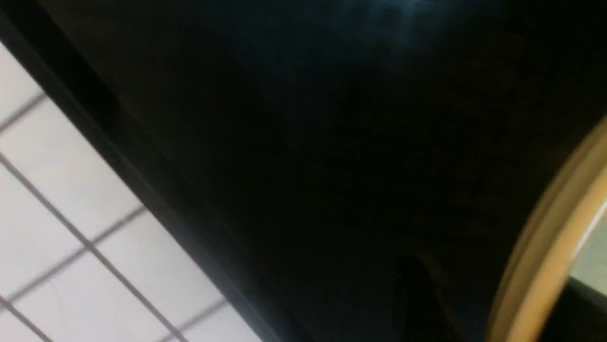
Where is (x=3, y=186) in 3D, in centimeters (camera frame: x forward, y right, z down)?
(15.0, -10.4, 0.4)

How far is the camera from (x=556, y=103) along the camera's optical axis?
15.3 cm

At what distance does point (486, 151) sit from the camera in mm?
157

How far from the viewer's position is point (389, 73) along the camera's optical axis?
0.15 meters

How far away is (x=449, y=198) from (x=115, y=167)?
0.12 metres

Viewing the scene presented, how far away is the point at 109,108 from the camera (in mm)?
143

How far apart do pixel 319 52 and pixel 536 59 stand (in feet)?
0.24

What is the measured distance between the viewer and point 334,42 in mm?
141

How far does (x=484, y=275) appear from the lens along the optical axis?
173 mm

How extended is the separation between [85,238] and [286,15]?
0.11 metres

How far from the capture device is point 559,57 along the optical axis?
0.485 ft

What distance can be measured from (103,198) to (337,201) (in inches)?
3.31

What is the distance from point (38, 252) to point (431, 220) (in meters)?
0.15

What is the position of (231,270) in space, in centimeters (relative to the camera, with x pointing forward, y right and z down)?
(16.6, -2.8, 3.7)

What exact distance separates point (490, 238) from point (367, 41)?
90mm

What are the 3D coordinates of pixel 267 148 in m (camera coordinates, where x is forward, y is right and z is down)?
(0.151, -0.013, -0.009)

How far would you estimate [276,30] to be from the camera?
0.455ft

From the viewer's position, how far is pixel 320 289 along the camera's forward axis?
6.74 inches
